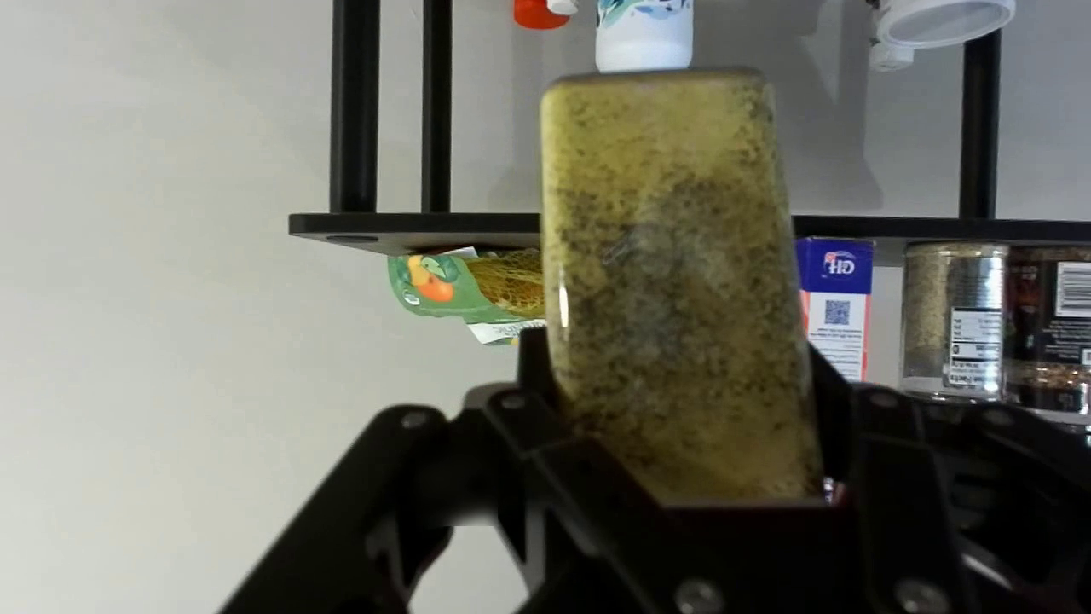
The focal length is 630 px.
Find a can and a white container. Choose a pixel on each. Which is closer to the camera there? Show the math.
Can: at (952, 282), depth ≈ 37.4 cm
White container: at (645, 26), depth ≈ 46.7 cm
Depths: 37.4 < 46.7
Answer: can
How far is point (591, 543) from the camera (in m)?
0.08
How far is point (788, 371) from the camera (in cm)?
13.4
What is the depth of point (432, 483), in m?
0.11
